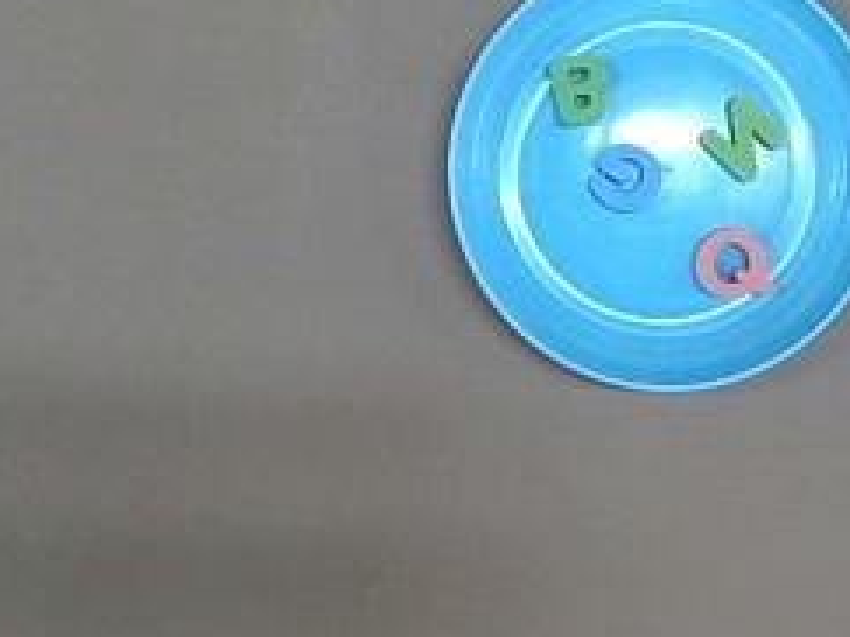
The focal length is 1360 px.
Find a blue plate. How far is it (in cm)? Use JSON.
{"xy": [673, 148], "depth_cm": 62.0}
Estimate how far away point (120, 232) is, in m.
0.630
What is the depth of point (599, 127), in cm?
61.9
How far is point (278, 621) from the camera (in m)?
0.636
